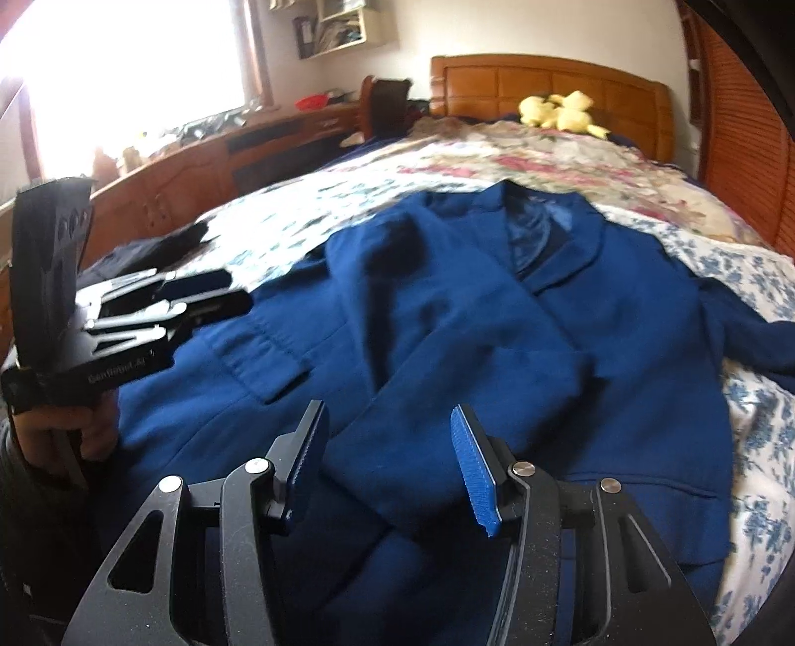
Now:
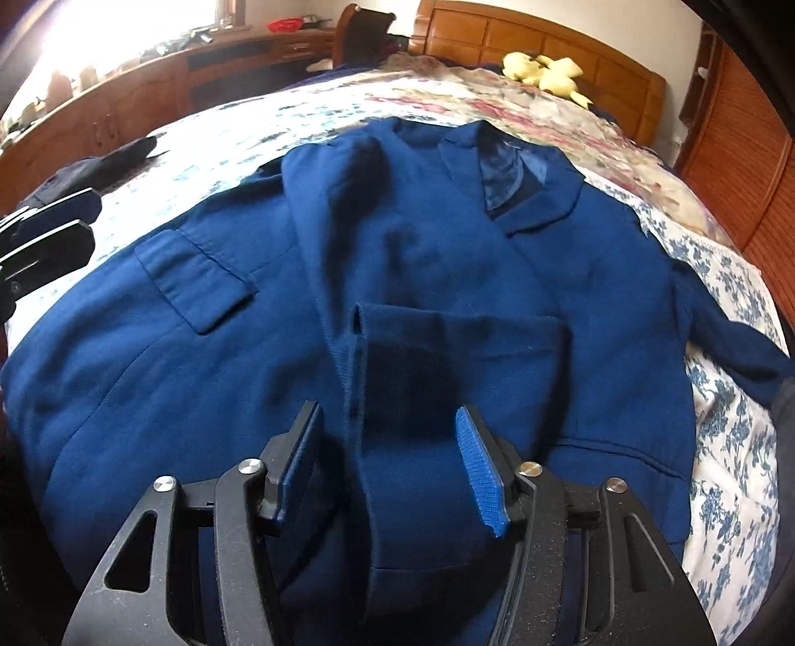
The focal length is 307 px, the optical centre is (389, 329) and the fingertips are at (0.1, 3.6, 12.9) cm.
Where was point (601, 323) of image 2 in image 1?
[627, 362]
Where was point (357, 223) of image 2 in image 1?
[395, 297]
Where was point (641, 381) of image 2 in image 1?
[668, 408]
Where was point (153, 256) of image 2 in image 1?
[217, 336]
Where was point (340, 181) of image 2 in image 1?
[378, 260]
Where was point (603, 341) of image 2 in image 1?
[630, 378]
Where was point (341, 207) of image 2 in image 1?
[380, 283]
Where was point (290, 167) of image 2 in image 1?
[334, 251]
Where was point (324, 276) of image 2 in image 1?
[368, 349]
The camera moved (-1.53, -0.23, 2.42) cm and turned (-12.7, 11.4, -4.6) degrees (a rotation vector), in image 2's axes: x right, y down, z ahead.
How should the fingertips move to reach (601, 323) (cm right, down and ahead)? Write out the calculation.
Match in image 1: (627, 362)
Lens distortion: too large to triangulate
Depth by eye: about 17.1 cm
Right of the camera: about 14.3 cm
Down from the camera: about -0.4 cm
Offset = (right, down, depth) - fingertips = (14.3, -0.4, 17.1) - (0.1, 3.6, 12.9) = (14.2, -4.0, 4.2) cm
If I closed now, would that point be between the fingertips? no
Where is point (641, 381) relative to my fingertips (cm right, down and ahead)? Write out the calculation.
Match in image 1: (668, 408)
Lens distortion: too large to triangulate
Depth by eye: about 14.2 cm
Right of the camera: about 15.8 cm
Down from the camera: about 3.3 cm
Offset = (right, down, depth) - fingertips = (15.8, 3.3, 14.2) - (0.1, 3.6, 12.9) = (15.7, -0.3, 1.3) cm
If I closed now, would that point be between the fingertips? no
